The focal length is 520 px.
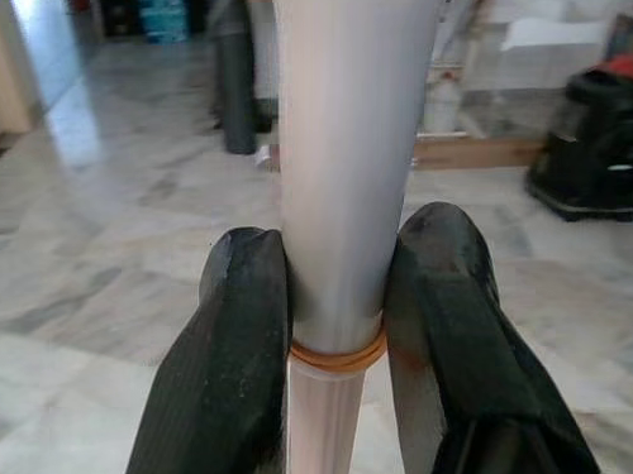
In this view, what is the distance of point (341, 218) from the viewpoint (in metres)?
0.080

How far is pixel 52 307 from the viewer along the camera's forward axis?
1176mm

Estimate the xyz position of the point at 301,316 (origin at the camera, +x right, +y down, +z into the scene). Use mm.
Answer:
(-3, 15, 98)

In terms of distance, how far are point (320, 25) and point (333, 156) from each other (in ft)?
0.059

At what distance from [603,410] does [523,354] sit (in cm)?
108.8

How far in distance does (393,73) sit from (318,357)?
6.0cm

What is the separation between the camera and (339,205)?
78mm

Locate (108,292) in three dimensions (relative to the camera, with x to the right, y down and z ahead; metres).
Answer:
(-0.505, 0.135, 1.220)

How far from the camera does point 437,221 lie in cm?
10.3

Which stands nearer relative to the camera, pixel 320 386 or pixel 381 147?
pixel 381 147

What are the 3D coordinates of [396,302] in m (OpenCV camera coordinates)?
(0.014, 0.012, 0.092)

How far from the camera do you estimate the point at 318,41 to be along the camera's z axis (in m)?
0.065

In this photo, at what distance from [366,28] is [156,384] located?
0.172 feet

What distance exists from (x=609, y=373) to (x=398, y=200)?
1157 mm

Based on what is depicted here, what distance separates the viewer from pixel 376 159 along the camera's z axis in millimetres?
74

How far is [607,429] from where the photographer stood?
95.1cm

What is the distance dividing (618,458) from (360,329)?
102.9 centimetres

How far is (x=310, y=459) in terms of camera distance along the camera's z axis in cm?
13.4

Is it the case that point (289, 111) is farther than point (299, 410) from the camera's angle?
No

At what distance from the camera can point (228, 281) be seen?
0.079 m
